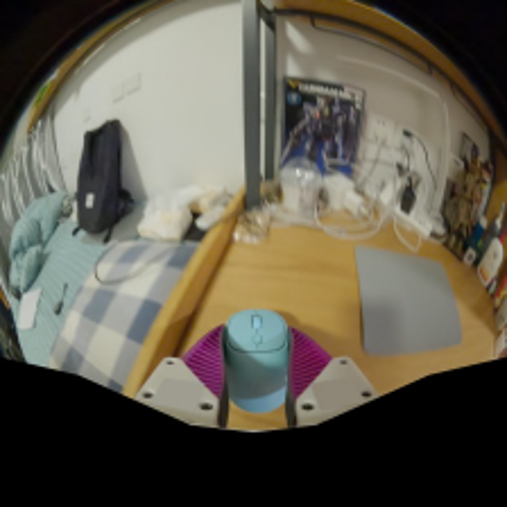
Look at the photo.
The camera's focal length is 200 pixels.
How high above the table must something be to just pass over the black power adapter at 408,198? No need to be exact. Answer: Measured up from the table, the highest point of the black power adapter at 408,198 is at 4 inches.
